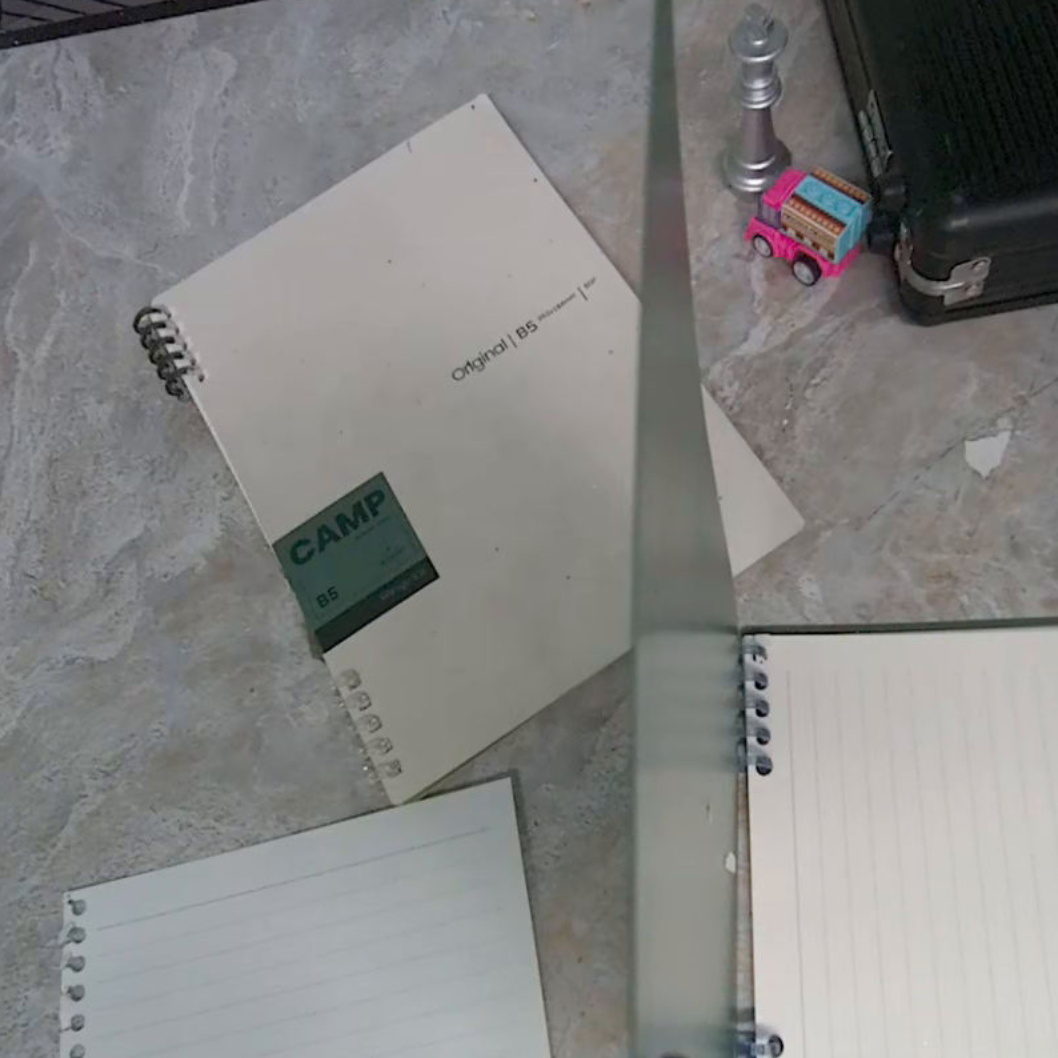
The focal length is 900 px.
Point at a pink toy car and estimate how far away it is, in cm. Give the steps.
Pixel: (812, 216)
Endpoints: (761, 201), (858, 250)
Apparent size = sqrt((858 - 761)^2 + (250 - 201)^2) = 109 px
Real size ≈ 4.6 cm
Distance = focal length * real size / apparent size = 900 * 4.6 / 109 = 38.0 cm
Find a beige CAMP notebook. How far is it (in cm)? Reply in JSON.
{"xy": [404, 349], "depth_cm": 40.0}
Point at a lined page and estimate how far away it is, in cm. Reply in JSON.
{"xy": [305, 1038], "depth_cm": 31.5}
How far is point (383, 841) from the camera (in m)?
0.334
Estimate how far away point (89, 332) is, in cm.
43.1
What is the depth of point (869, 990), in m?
0.298
